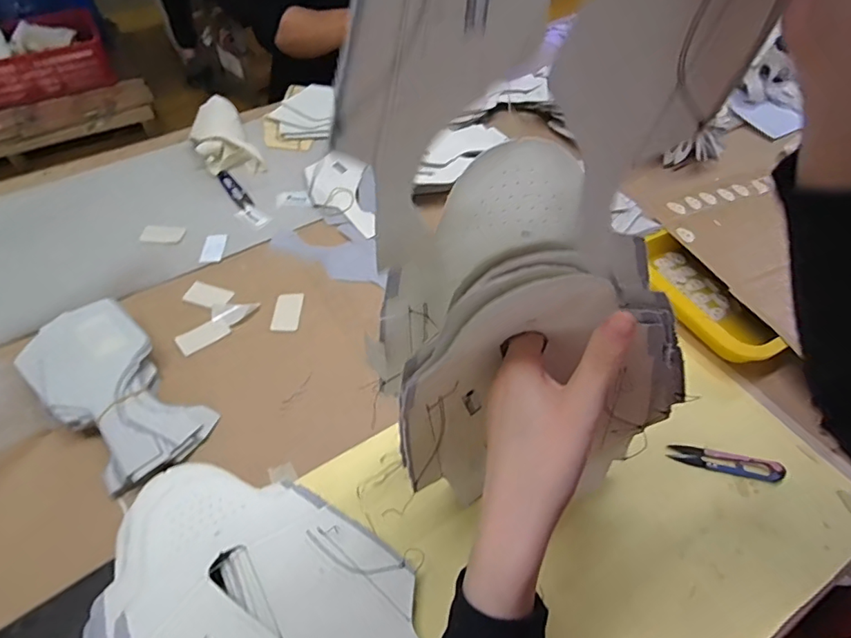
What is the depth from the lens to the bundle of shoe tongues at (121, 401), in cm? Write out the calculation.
Edge pixels: (60, 314), (172, 465)
True size parallel to the image plane ≈ 18.9 cm
Apparent size = √((172 - 60)² + (465 - 314)²) = 188 px
Focal length ≈ 510 px
Depth = focal length × true size / apparent size = 510 × 18.9 / 188 = 51.3 cm
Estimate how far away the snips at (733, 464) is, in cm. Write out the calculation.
Edge pixels: (669, 452), (786, 475)
True size parallel to the image plane ≈ 11.3 cm
Apparent size = √((786 - 669)² + (475 - 452)²) = 119 px
Depth = focal length × true size / apparent size = 510 × 11.3 / 119 = 48.4 cm
